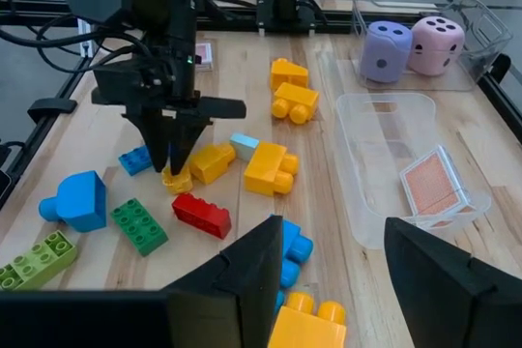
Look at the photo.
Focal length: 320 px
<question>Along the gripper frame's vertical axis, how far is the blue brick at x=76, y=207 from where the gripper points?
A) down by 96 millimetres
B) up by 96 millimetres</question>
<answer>A</answer>
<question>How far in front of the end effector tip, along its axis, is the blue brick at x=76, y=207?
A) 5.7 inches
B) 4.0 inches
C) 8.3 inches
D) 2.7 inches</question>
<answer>C</answer>
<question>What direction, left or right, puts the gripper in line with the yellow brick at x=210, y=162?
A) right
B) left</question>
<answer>B</answer>
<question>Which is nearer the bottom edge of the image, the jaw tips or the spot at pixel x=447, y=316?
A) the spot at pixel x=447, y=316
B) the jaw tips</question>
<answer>A</answer>
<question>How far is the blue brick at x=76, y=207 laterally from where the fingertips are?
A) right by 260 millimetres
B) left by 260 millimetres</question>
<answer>B</answer>
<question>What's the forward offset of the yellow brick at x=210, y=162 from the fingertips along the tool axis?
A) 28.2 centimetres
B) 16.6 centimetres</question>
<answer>A</answer>
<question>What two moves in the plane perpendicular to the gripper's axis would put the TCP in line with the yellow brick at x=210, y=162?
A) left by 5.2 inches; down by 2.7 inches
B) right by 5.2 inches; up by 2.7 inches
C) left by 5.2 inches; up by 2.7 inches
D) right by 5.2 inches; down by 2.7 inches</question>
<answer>A</answer>
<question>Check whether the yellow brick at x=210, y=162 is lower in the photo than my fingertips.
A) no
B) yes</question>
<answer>A</answer>
